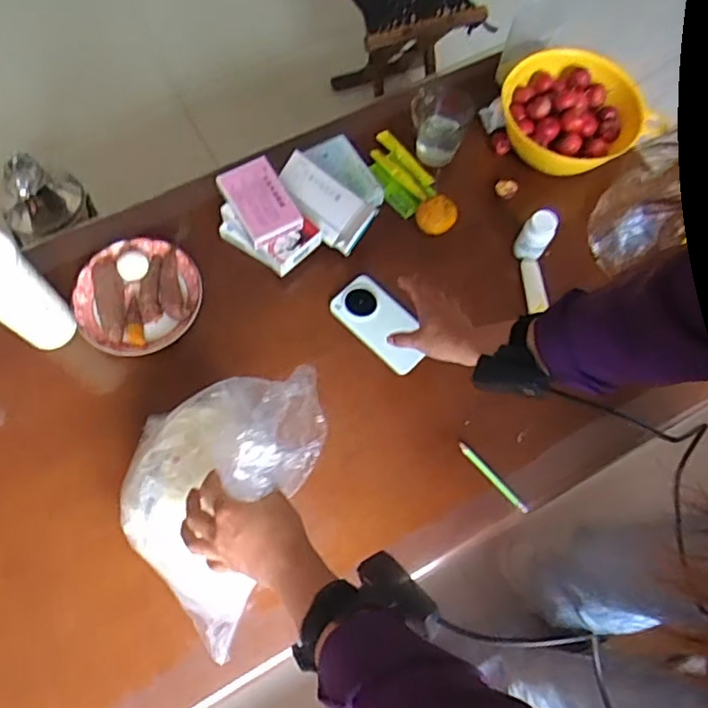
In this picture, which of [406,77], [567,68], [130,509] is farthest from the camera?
[406,77]

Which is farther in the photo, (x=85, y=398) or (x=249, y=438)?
(x=85, y=398)

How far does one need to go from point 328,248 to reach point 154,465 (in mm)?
362

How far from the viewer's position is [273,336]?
79.6cm

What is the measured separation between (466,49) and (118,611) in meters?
1.051

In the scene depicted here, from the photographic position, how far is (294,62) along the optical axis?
4.911ft

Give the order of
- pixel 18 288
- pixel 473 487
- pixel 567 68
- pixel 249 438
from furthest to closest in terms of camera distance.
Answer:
1. pixel 567 68
2. pixel 473 487
3. pixel 18 288
4. pixel 249 438

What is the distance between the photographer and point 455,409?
765 millimetres

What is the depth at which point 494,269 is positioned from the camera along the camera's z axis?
828 mm

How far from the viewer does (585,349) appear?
0.502 metres

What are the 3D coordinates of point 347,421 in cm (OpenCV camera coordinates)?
(-0.8, 8.3, 74.9)

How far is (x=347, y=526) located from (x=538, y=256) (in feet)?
1.397

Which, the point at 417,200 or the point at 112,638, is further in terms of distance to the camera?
the point at 417,200

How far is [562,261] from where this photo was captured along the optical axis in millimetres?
815

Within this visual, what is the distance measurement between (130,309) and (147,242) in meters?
0.092

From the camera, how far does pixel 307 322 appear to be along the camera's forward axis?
2.638 feet

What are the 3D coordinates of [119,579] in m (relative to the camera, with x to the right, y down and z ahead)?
(-0.274, 0.264, 0.712)

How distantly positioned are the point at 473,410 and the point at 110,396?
1.506ft

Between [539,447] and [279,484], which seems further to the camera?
[539,447]

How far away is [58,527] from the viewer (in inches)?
28.86

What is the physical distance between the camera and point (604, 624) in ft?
2.542

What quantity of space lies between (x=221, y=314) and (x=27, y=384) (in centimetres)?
26.4

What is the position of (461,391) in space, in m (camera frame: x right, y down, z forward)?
(0.137, 0.047, 0.773)
